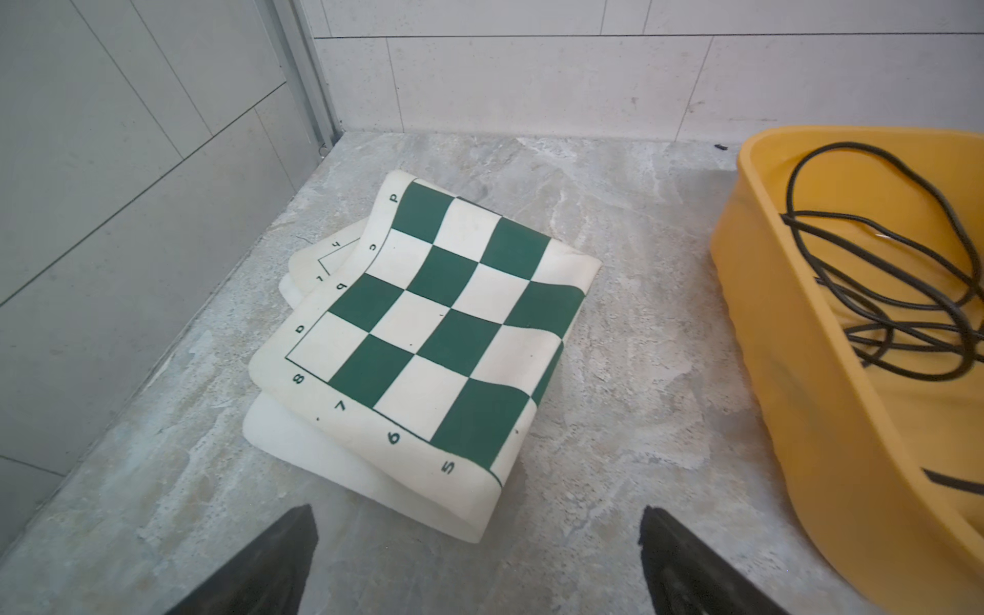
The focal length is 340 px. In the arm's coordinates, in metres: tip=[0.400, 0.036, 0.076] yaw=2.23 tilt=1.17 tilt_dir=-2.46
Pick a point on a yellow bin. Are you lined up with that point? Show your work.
Yellow bin: at (862, 426)
Where the gripper would land if lowered straight down: (481, 566)
Error right in the picture ≈ 0.122 m
Error up in the picture ≈ 0.024 m
Picture right, in the arm's axes = (cos(yaw), sin(yaw)) = (cos(2.23), sin(2.23)) = (-0.612, 0.790)
Picture up, in the arm's axes = (-sin(yaw), cos(yaw)) = (-0.790, -0.612)
Move = error right · picture right + error up · picture up = 0.122 · (-0.612, 0.790) + 0.024 · (-0.790, -0.612) = (-0.094, 0.082) m
Target = tip + move = (0.400, 0.036) + (-0.094, 0.082) = (0.306, 0.118) m
Distance to move = √((-0.094)² + 0.082²) = 0.125 m
Lined up (within 0.02 m)? 0.125 ≥ 0.02, so no
